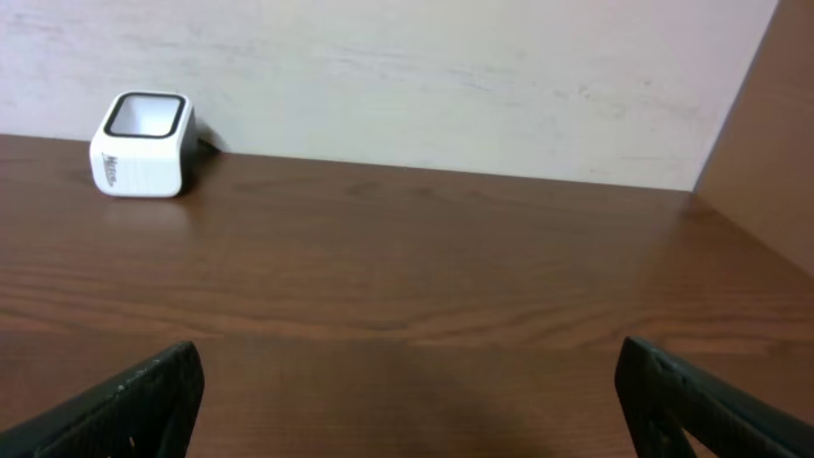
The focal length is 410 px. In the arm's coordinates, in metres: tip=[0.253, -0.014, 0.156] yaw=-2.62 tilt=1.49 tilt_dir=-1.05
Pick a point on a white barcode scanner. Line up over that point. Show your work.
White barcode scanner: at (145, 139)
Spot straight below the gripper: below the picture
Error right in the picture: about -0.266 m
Error up in the picture: about 0.348 m
Picture right, in the arm's axes = (cos(yaw), sin(yaw)) = (cos(-2.62), sin(-2.62)) = (-0.867, -0.498)
Picture up, in the arm's axes = (-sin(yaw), cos(yaw)) = (0.498, -0.867)
Move = error right * picture right + error up * picture up = -0.266 * (-0.867, -0.498) + 0.348 * (0.498, -0.867) = (0.404, -0.169) m
Goal = tip + move = (0.253, -0.014) + (0.404, -0.169) = (0.657, -0.183) m
Distance to move = sqrt(0.404^2 + (-0.169)^2) = 0.438 m
Already lined up (within 0.02 m)? 0.438 >= 0.02, so no
